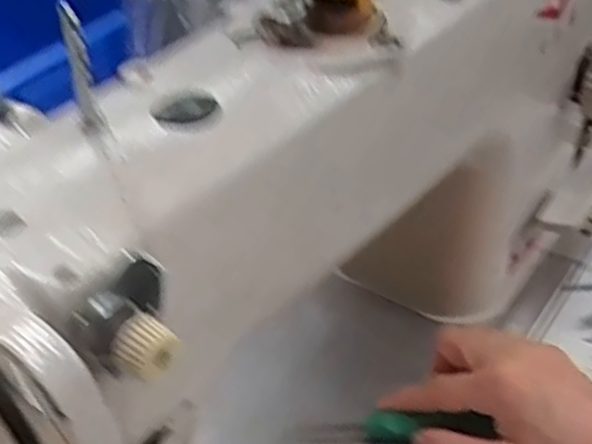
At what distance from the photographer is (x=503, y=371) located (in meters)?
0.368

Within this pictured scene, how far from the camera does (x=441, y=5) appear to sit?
321 mm

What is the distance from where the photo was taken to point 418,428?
0.398m

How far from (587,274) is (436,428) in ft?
0.587

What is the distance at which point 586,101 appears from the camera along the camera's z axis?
1.416 feet

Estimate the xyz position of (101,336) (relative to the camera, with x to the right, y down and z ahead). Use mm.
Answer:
(-49, 29, 198)

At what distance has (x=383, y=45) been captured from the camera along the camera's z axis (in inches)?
11.31

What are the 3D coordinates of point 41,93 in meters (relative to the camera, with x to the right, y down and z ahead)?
(-0.271, -0.137, 0.852)

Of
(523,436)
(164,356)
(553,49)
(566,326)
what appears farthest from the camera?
(566,326)

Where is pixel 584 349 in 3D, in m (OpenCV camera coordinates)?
(0.174, 0.077, 0.451)

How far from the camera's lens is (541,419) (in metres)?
0.356

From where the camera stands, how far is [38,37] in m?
1.124

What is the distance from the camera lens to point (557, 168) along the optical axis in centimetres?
54.6

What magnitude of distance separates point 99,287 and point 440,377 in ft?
0.788

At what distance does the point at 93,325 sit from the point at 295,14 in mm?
145

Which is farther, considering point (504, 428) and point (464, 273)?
point (464, 273)

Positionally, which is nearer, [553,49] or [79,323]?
[79,323]

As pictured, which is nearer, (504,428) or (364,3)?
(364,3)

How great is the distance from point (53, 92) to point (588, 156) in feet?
1.914

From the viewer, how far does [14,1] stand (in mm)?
1115

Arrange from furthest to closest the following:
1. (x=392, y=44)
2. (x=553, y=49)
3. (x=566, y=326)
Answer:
(x=566, y=326) → (x=553, y=49) → (x=392, y=44)

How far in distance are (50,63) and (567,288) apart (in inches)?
23.30
